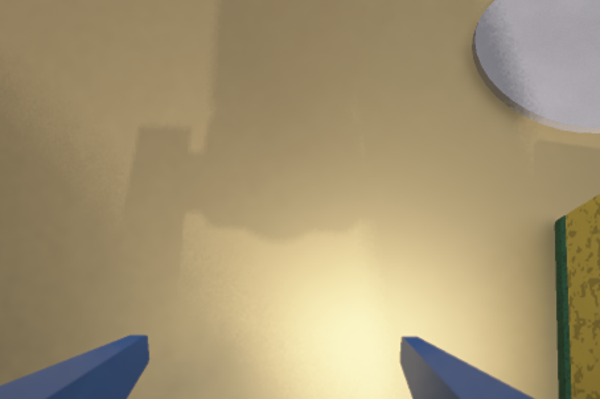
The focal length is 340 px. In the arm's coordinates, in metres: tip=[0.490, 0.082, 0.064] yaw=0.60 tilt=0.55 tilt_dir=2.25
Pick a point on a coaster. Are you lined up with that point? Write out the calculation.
Coaster: at (566, 57)
Spot straight below the gripper: (281, 349)
Gap right in the image ≈ 0.138 m
Gap up in the image ≈ 0.138 m
Image right, in the arm's axes = (cos(yaw), sin(yaw)) = (cos(0.60), sin(0.60)) = (0.825, 0.565)
Image up, in the arm's axes = (-sin(yaw), cos(yaw)) = (-0.565, 0.825)
Move = gap right × image right + gap up × image up = 0.138 × (0.825, 0.565) + 0.138 × (-0.565, 0.825) = (0.036, 0.192) m
Goal = tip + move = (0.490, 0.082) + (0.036, 0.192) = (0.526, 0.274) m
Length of the move = √(0.036² + 0.192²) = 0.195 m
Lined up (within 0.02 m)? 0.195 ≥ 0.02, so no
